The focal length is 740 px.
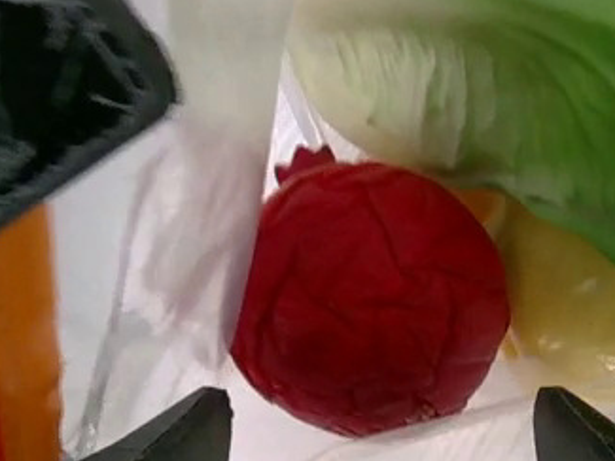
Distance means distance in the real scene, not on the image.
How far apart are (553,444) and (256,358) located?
0.204 feet

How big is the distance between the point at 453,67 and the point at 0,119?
0.125 metres

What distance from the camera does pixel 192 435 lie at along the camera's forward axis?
0.396 ft

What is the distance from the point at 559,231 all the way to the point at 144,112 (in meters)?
0.117

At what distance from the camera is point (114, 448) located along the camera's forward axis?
10.8 cm

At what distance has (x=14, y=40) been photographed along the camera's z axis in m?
0.056

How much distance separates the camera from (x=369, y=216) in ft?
0.495

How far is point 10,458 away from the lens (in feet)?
0.292

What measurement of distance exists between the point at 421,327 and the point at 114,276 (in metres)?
0.196

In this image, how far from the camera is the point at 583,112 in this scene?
145 millimetres

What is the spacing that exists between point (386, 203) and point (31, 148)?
3.94 inches

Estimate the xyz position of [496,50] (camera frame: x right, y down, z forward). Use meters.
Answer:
(0.040, -0.038, 0.157)

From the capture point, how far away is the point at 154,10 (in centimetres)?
31.4

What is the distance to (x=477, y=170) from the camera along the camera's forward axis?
165 millimetres

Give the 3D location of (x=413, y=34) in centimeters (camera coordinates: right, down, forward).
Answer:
(2.5, -4.5, 17.3)

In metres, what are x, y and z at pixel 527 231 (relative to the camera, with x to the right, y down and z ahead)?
(0.049, 0.000, 0.163)

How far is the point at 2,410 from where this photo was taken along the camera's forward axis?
8.3 cm

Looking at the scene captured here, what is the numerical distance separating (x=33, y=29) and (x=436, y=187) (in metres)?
0.113
